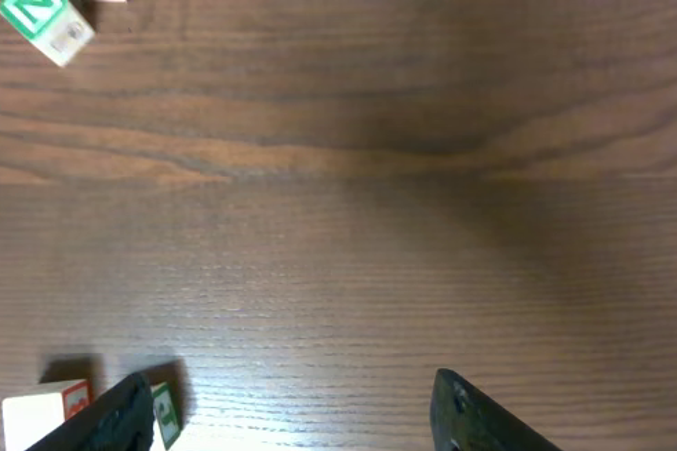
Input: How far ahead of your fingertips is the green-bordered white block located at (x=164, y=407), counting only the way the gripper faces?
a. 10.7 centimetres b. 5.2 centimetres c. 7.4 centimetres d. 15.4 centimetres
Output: a.
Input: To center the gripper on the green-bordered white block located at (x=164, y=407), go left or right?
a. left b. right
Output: a.
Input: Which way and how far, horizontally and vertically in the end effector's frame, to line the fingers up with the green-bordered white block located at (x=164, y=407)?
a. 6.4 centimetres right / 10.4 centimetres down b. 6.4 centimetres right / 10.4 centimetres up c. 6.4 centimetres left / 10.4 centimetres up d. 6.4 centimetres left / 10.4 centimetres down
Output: d.
